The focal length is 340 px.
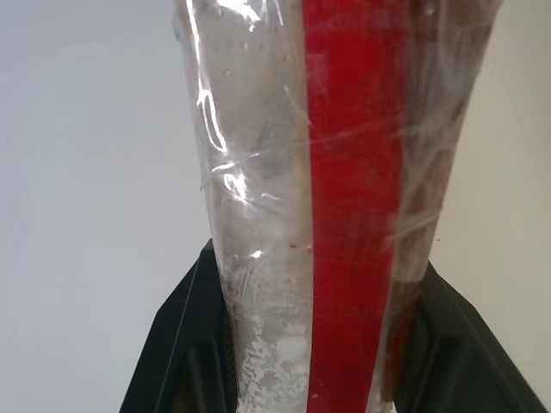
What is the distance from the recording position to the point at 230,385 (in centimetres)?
6.8

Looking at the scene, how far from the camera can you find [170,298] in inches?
2.72

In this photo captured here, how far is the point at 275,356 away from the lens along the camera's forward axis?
0.07 meters

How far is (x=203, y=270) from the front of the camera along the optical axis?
7.2cm

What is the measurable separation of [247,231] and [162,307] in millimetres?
23

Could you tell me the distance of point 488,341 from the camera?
6.4 centimetres

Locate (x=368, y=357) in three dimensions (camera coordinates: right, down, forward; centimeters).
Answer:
(1.7, 2.9, 6.5)

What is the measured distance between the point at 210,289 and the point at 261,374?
20mm

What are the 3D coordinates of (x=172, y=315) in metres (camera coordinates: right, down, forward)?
(-0.020, 0.021, 0.065)

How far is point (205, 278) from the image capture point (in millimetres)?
71

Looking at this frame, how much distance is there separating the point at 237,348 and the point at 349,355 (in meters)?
0.02

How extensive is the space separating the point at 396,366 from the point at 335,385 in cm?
1.4

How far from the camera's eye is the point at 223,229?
0.217 feet

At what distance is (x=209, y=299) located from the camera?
6.7 centimetres

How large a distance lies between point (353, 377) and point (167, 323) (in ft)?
0.12

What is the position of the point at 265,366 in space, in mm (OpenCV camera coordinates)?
(-3, 32, 68)

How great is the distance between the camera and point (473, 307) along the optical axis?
2.74 inches
